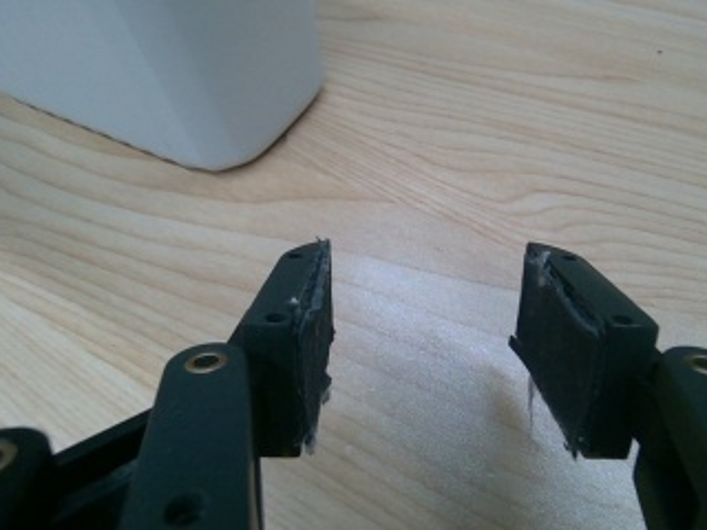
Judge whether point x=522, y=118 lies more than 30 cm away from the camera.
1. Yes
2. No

2

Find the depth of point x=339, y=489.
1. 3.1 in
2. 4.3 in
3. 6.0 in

2

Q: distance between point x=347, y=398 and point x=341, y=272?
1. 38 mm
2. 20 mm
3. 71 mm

1

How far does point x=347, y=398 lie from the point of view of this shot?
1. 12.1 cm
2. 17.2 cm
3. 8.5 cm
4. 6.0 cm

1

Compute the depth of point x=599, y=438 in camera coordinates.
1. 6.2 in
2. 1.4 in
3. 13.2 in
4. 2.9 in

4

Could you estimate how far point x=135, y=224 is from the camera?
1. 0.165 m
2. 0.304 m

1

